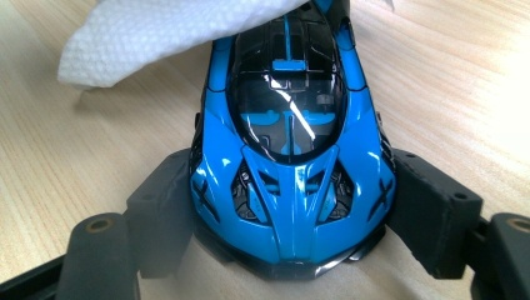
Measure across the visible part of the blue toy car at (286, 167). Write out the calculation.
Actual size ≈ 7.9 cm
Endpoints: (246, 31), (318, 273)
Size in the image = √((318 - 246)² + (273 - 31)²) = 252 px
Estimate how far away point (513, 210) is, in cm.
10.3
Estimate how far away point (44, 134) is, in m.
0.122
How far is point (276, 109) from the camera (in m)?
0.084
